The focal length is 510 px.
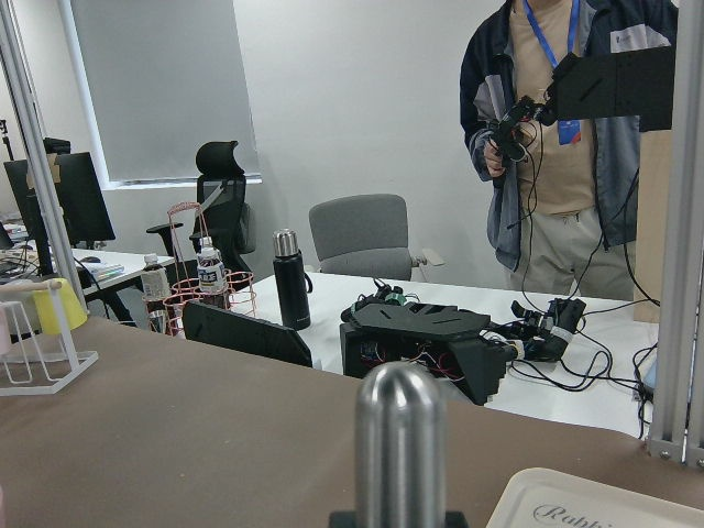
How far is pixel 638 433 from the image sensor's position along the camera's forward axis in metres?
0.741

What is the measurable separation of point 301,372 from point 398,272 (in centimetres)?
146.0

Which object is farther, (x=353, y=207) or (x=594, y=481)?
(x=353, y=207)

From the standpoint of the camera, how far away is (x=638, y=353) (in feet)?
3.147

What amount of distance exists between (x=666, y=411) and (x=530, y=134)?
104.7cm

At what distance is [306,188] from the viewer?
3.060 meters

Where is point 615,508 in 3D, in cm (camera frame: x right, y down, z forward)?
(24.9, 23.4, 48.1)

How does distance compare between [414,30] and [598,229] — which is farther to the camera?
[414,30]

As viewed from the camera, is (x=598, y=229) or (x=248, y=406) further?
(x=598, y=229)

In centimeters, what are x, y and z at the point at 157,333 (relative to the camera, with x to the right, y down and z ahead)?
(-40.2, 14.7, 104.8)

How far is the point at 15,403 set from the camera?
826mm

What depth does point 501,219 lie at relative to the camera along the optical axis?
5.296ft

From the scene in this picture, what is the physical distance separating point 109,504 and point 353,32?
8.261 feet

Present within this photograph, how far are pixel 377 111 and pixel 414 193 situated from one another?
467 mm

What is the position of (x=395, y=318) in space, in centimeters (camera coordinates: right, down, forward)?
(7.6, 10.2, 92.3)

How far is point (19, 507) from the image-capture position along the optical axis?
1.903 feet

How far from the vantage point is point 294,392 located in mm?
762

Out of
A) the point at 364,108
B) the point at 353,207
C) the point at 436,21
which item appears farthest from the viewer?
the point at 364,108

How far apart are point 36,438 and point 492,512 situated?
2.050ft

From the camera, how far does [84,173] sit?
1.746 meters

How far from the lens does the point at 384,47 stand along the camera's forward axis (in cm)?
255.1

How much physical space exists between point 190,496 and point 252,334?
1.289 feet

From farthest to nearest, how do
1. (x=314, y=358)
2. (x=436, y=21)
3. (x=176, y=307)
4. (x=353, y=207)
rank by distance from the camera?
(x=436, y=21) → (x=353, y=207) → (x=176, y=307) → (x=314, y=358)
